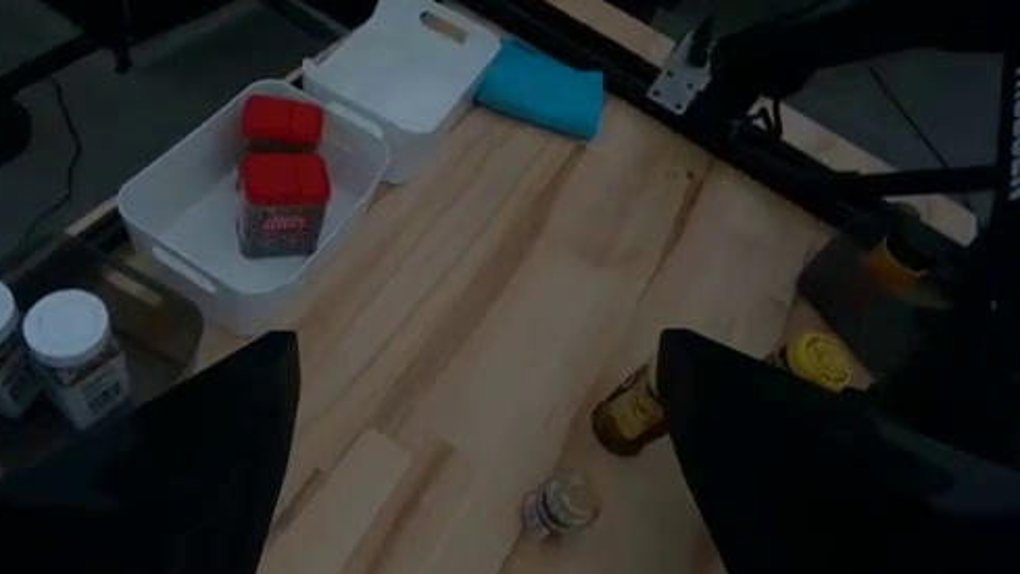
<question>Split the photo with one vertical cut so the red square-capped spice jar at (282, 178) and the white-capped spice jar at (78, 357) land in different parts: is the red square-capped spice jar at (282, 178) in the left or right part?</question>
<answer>right</answer>
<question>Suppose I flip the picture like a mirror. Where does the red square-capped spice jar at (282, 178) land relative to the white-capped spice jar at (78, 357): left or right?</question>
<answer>left</answer>
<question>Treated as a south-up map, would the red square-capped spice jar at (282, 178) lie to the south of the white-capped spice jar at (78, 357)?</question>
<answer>yes</answer>
